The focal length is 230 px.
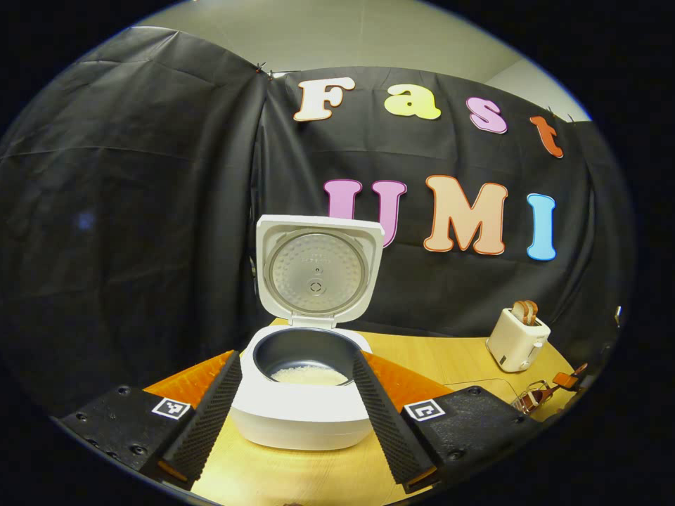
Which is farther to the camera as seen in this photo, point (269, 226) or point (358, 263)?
point (358, 263)

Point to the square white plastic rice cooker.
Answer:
(304, 414)

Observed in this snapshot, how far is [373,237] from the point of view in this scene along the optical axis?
0.395m

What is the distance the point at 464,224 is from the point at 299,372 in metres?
0.716

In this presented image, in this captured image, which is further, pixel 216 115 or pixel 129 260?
pixel 216 115

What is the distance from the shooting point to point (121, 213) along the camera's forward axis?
0.349m

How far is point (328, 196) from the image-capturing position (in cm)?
83.0

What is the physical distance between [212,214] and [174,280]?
28.1cm

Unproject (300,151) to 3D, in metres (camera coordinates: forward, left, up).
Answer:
(0.822, 0.135, 0.470)

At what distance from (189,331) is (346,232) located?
642 mm

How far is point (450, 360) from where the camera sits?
558mm

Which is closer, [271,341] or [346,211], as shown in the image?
[271,341]

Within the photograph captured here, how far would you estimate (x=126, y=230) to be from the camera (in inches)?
14.61

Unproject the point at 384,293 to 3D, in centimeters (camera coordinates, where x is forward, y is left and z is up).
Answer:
(80.7, -17.5, -16.7)

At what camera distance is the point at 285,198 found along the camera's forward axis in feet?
2.725

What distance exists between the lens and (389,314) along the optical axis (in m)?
0.805

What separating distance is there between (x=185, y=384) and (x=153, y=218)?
591 mm

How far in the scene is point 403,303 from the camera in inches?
31.10
